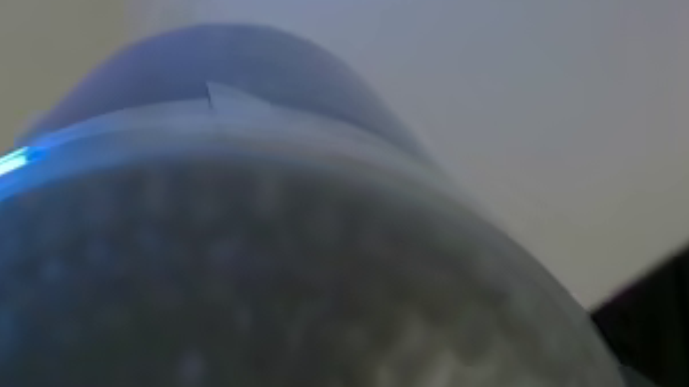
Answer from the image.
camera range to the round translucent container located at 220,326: 2.5 inches
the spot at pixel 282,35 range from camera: 9.6 inches
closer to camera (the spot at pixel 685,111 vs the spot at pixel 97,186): the spot at pixel 97,186
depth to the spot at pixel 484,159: 11.4 inches
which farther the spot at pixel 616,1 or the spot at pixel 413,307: the spot at pixel 616,1
